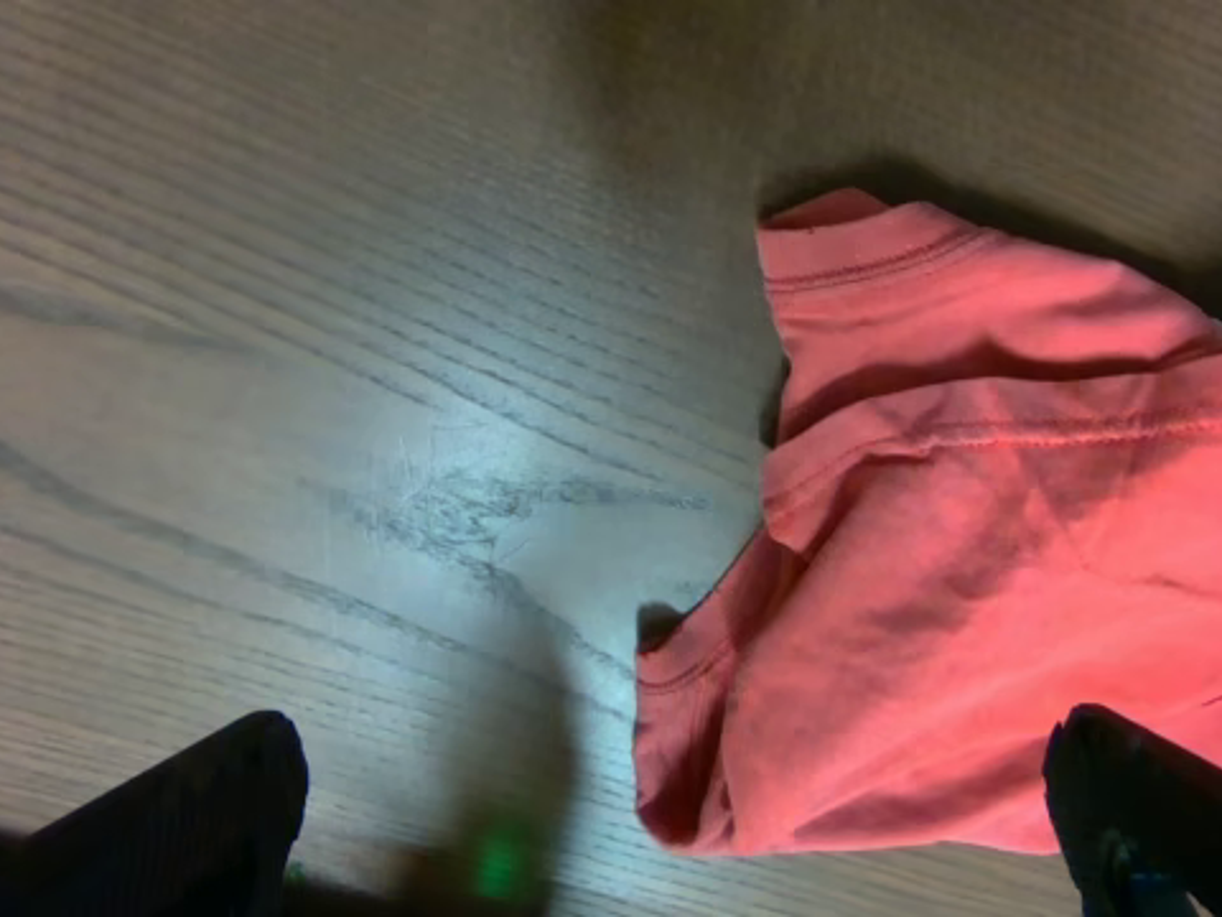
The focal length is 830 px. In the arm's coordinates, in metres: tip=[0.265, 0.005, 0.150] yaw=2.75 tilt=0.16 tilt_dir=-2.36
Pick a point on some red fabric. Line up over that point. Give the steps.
Red fabric: at (1121, 508)
Going straight down, the gripper lands at: (640, 407)
Gap right in the picture ≈ 0.129 m
Gap up in the picture ≈ -0.017 m
Picture right, in the arm's axes = (cos(yaw), sin(yaw)) = (cos(2.75), sin(2.75)) = (-0.924, 0.382)
Picture up, in the arm's axes = (-sin(yaw), cos(yaw)) = (-0.382, -0.924)
Move = gap right · picture right + gap up · picture up = 0.129 · (-0.924, 0.382) + (-0.017) · (-0.382, -0.924) = (-0.113, 0.065) m
New position = tip + move = (0.265, 0.005) + (-0.113, 0.065) = (0.152, 0.070) m
Length of the move = √((-0.113)² + 0.065²) = 0.130 m
Lined up before the move (within 0.02 m)? 0.130 ≥ 0.02, so no
